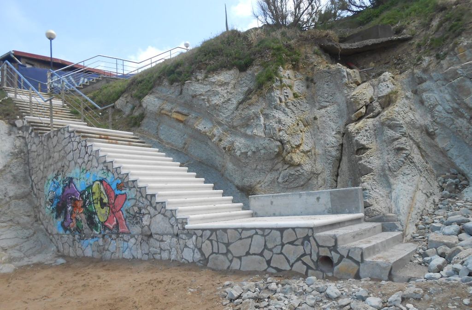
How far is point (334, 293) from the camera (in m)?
4.10
